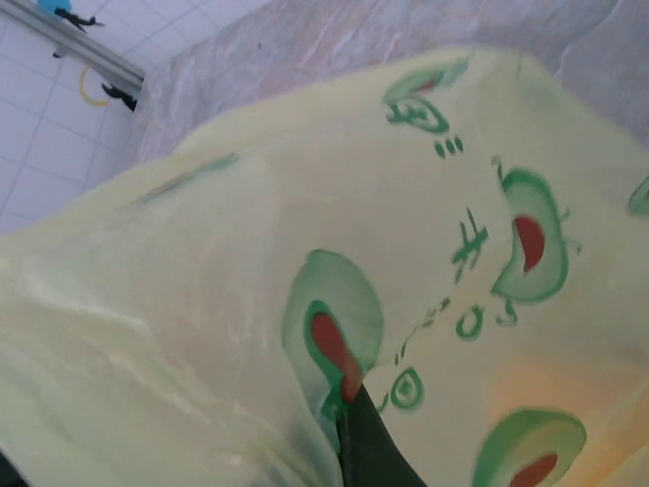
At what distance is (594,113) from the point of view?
0.248 metres

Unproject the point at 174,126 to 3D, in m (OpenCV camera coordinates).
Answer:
(-0.240, -0.184, 0.618)

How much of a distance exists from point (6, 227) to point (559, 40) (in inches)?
31.19

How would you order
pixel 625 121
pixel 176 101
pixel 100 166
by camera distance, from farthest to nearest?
1. pixel 100 166
2. pixel 176 101
3. pixel 625 121

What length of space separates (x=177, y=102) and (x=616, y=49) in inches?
22.86

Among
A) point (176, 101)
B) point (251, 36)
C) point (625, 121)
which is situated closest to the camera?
point (625, 121)

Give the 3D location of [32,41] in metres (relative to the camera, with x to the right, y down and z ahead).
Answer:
(-0.506, -0.348, 0.673)

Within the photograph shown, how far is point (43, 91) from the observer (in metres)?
0.685

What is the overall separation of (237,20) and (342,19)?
23.4 centimetres

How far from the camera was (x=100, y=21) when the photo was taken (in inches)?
26.33

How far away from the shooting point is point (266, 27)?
0.527m

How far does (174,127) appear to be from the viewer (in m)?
0.617

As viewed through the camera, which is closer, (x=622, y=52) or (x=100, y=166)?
(x=622, y=52)

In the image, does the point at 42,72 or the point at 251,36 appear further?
the point at 42,72

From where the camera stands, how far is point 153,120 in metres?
0.676

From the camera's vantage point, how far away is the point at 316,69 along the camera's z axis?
0.435m

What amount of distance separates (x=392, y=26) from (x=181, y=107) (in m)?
0.382

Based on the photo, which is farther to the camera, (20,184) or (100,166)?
(100,166)

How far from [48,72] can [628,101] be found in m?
0.841

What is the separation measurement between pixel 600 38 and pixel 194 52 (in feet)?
1.935

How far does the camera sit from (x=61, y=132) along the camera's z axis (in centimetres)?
70.7

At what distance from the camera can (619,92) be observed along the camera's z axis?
0.799 ft

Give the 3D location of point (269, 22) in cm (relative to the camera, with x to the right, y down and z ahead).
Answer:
(-7.9, -29.6, 52.8)
